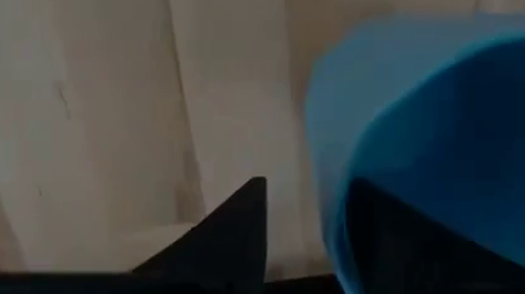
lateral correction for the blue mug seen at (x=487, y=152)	right
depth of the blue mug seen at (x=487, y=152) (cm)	16.1
